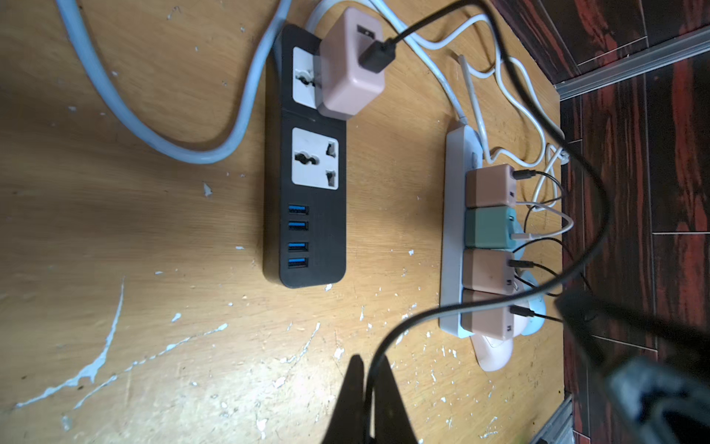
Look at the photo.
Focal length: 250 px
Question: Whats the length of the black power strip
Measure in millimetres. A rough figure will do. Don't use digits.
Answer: one hundred fifty-six millimetres

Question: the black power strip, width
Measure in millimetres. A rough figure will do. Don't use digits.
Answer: fifty-five millimetres

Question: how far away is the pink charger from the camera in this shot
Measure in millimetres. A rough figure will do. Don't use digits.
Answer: one hundred thirty-eight millimetres

